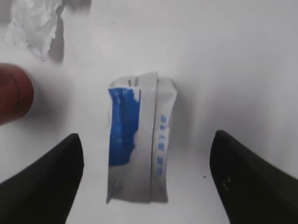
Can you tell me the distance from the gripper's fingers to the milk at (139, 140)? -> The fingertips are 7 mm from the milk at (139, 140).
